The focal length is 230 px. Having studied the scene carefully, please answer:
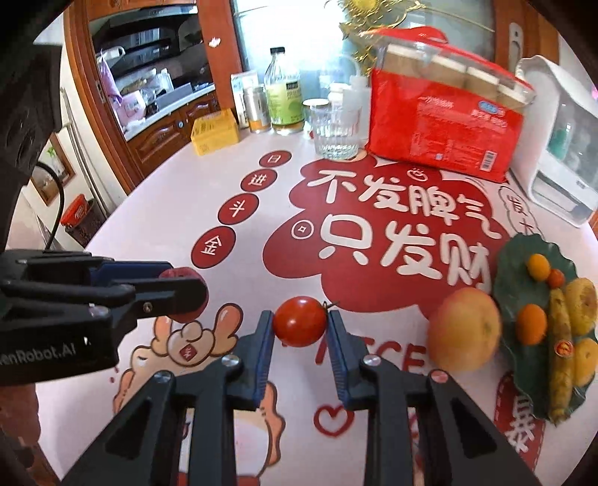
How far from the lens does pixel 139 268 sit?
0.374 ft

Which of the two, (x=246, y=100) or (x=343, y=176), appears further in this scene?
(x=246, y=100)

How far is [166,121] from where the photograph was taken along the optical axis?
103.6 centimetres

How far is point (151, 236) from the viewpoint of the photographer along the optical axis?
0.928 ft

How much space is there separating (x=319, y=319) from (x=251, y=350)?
0.123 ft

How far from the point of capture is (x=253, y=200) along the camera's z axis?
0.300 metres

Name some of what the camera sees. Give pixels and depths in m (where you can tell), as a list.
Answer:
- large peach-coloured fruit (464, 329): 0.114 m
- green leaf-shaped dish (523, 258)
- small tomato (300, 322): 0.106 m

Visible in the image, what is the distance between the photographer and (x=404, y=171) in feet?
1.037

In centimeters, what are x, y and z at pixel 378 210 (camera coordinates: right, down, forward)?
(9.6, -5.8, 26.6)

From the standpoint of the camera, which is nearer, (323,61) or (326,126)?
(326,126)

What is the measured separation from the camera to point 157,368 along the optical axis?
168 millimetres

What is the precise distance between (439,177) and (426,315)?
0.809 ft

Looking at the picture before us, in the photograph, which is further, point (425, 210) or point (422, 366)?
point (425, 210)

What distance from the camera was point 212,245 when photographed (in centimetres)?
25.6

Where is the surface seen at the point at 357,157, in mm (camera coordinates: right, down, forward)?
(97, -168, 349)

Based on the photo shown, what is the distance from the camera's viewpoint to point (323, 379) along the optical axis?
15.9cm

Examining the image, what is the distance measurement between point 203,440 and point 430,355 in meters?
0.166

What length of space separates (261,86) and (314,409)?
54.0cm
